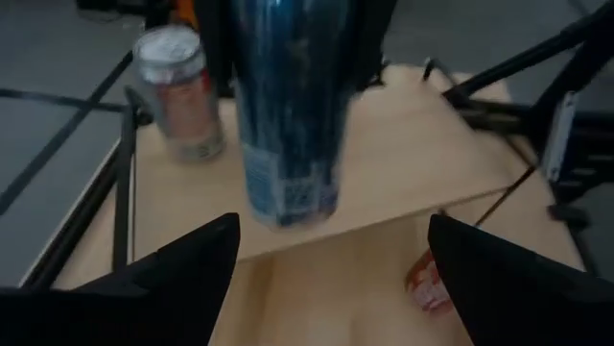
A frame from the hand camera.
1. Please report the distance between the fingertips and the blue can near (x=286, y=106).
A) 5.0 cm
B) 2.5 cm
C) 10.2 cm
A) 5.0 cm
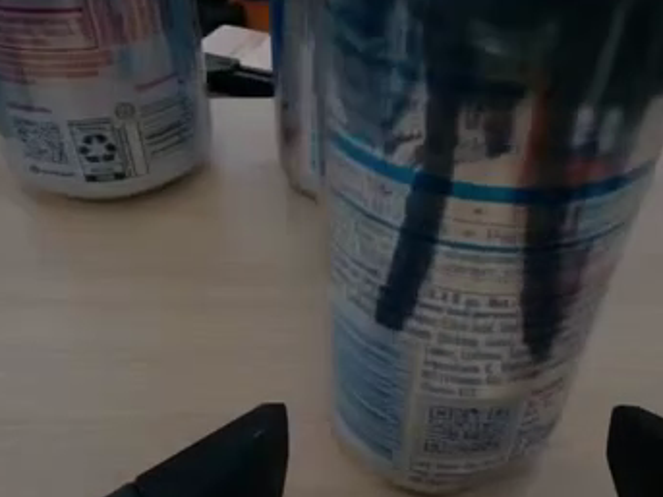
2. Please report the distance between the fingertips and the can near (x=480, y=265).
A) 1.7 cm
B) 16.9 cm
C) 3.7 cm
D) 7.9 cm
C) 3.7 cm
